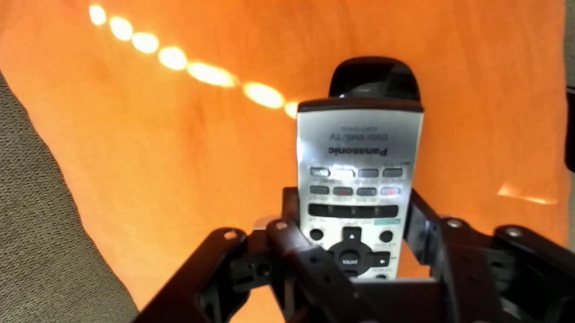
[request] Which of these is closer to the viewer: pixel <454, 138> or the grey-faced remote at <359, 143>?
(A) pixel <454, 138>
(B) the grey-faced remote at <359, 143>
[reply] (B)
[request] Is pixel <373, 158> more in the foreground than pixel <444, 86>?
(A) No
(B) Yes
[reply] (B)
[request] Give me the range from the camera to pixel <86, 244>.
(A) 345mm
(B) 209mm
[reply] (A)
